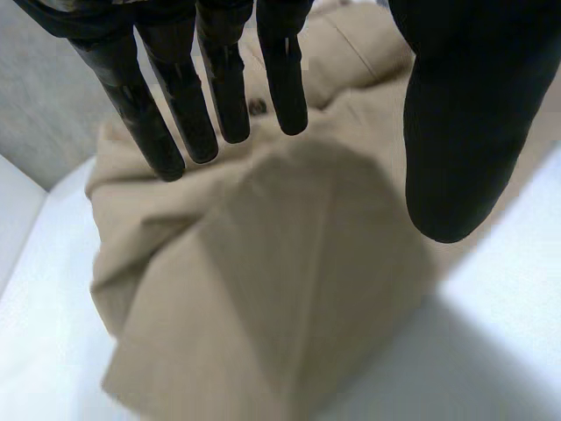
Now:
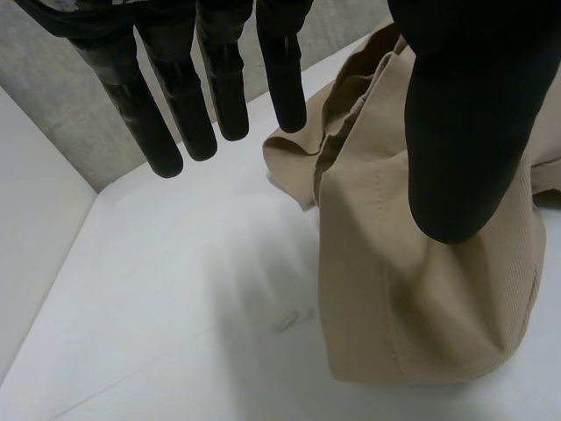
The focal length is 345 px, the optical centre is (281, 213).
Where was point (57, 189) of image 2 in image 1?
[4, 193]
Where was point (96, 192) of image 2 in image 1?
[46, 191]
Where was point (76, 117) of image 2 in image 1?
[14, 122]
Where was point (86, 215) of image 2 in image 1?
[37, 213]
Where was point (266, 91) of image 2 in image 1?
hidden
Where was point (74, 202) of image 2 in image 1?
[24, 203]
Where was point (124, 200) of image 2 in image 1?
[69, 197]
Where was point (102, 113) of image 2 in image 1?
[39, 116]
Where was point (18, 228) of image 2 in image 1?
out of view
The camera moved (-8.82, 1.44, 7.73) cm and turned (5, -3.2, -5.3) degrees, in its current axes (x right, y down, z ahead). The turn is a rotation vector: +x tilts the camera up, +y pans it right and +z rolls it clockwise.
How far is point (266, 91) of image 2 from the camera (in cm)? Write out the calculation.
In image 1: hidden, so can't triangulate
Estimated depth ≈ 69.6 cm
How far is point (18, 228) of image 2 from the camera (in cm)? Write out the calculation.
In image 1: out of view, so can't triangulate
Estimated depth ≈ 43.2 cm
